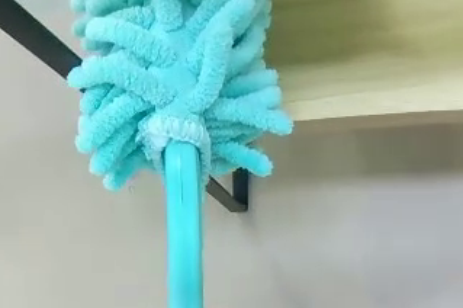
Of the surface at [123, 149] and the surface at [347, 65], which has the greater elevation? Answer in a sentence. The surface at [123, 149] is higher.
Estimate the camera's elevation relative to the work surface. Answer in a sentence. The camera is at 203 mm.
